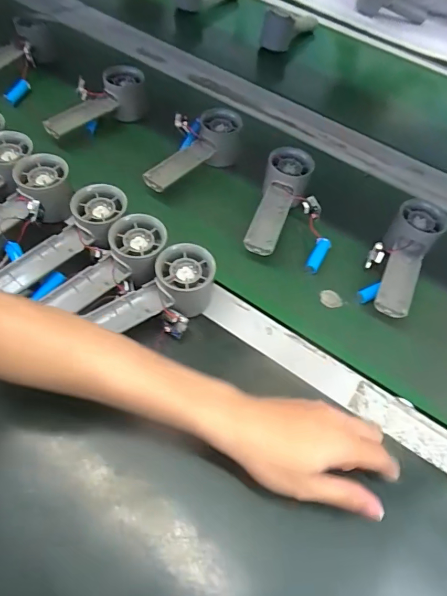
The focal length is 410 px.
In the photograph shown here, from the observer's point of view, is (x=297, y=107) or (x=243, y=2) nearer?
(x=297, y=107)

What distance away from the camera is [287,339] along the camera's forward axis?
1.409 feet

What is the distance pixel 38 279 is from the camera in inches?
16.48

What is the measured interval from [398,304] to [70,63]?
1.877 feet

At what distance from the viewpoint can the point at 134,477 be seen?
0.36 meters

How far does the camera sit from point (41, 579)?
0.31m

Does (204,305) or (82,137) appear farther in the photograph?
(82,137)

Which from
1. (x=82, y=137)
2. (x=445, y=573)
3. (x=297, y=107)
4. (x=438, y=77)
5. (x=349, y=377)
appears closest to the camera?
(x=445, y=573)

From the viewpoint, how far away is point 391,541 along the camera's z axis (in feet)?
1.12

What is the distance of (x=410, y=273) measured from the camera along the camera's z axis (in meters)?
0.47

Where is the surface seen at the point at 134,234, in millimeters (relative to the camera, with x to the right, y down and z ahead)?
(-92, -65, 423)

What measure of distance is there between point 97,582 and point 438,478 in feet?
0.98

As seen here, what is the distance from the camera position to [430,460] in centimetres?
37.3

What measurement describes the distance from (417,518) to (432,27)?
1.02m

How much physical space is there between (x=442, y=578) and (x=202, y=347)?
28.0cm

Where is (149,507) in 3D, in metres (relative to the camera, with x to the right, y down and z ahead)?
(-0.063, 0.178, 0.350)

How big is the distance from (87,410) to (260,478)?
0.536 feet

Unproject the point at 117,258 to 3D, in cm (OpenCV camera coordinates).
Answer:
(-10.5, -3.9, 40.9)

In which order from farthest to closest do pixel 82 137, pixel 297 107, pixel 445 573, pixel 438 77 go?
pixel 438 77 → pixel 297 107 → pixel 82 137 → pixel 445 573

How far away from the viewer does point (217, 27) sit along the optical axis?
84.5 centimetres

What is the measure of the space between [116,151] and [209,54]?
32.8 centimetres

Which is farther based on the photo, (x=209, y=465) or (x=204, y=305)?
(x=204, y=305)

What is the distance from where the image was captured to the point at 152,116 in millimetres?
602
